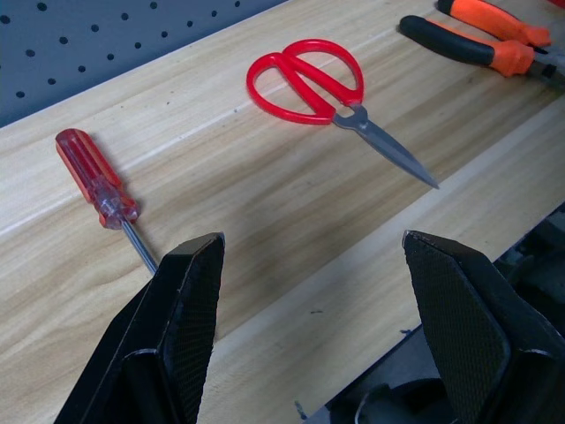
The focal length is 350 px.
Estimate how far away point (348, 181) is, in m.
0.218
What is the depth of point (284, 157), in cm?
23.1
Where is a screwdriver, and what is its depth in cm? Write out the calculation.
Position in the image: (97, 182)
Edges: (96, 209), (123, 191)
Size in pixels = sqrt((123 - 96)**2 + (209 - 191)**2) = 32 px
Actual size ~ 1.8 cm
Depth = focal length * actual size / size in pixels = 350 * 1.8 / 32 = 19.7 cm
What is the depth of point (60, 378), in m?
0.166
